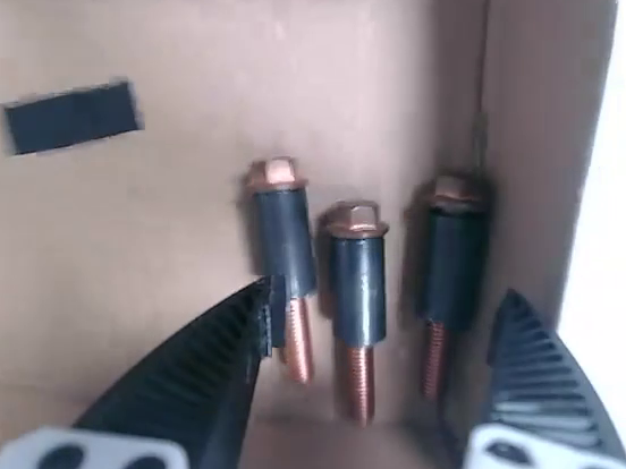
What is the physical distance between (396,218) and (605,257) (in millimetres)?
68

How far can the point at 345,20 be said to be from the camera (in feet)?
0.529

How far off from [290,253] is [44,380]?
111 millimetres

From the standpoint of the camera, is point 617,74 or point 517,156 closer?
point 617,74

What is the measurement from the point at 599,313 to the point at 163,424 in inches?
3.90

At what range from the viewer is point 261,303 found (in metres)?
0.124

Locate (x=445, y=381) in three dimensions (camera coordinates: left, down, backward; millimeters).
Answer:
(-46, 51, -179)

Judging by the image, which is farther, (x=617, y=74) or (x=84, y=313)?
(x=84, y=313)

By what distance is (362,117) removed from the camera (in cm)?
16.7

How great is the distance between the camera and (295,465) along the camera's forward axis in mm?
168

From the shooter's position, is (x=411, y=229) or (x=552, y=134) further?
(x=411, y=229)

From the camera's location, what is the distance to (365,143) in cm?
16.8

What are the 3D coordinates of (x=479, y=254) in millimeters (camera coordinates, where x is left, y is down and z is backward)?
(-52, 6, -160)

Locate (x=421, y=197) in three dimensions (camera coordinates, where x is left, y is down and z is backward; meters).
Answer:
(-0.036, -0.012, -0.170)

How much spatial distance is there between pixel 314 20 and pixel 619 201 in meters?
0.103

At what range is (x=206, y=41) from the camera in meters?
0.167

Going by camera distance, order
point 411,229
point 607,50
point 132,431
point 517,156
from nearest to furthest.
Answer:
point 132,431 < point 607,50 < point 517,156 < point 411,229

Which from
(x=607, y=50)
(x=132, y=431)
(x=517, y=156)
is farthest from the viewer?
(x=517, y=156)

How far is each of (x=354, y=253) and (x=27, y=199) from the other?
119 millimetres

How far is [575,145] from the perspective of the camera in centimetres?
11.5

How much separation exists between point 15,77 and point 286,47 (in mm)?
95

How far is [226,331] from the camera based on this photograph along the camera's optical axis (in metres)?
0.112

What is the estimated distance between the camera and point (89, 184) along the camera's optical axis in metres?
0.181
